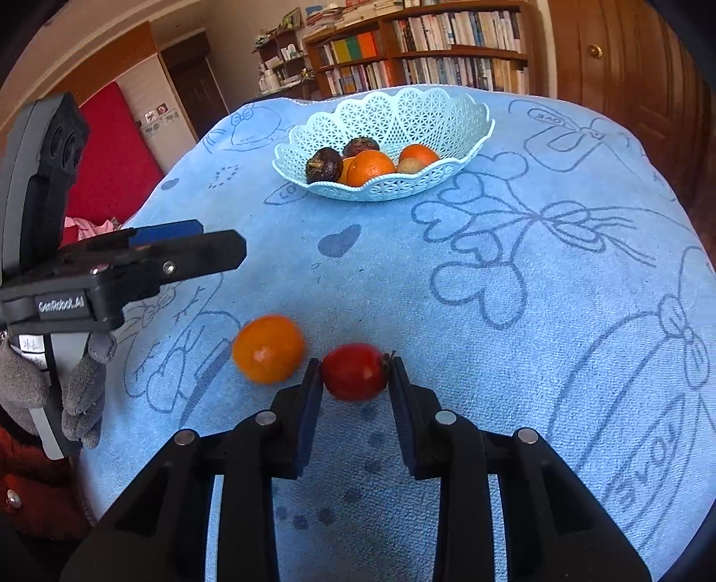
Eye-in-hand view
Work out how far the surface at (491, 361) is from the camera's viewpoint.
12.5 cm

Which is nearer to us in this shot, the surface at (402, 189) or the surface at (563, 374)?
the surface at (563, 374)

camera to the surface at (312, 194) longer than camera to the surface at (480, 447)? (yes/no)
yes

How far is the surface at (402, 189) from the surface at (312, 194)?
11.9 cm

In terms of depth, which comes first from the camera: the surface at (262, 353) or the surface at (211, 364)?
the surface at (262, 353)

